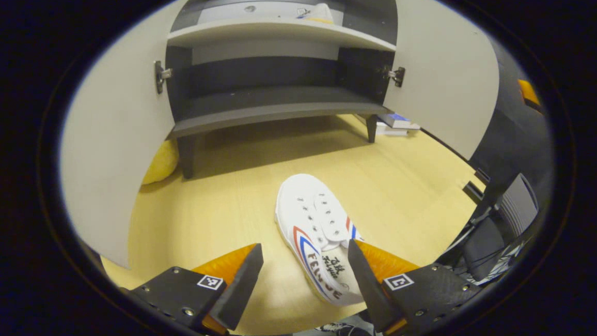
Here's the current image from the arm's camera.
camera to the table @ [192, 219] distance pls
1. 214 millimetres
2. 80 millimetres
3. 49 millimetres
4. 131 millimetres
1. 214 millimetres
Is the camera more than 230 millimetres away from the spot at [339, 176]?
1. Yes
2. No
1. Yes
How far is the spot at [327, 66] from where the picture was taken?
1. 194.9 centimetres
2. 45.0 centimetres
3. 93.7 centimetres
2. 45.0 centimetres
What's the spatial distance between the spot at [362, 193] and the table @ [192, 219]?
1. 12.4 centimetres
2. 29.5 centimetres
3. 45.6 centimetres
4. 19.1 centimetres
2. 29.5 centimetres
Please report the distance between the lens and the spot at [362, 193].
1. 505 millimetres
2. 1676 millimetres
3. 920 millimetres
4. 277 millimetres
4. 277 millimetres
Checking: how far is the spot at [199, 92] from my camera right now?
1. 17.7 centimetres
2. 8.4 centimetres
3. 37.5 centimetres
3. 37.5 centimetres
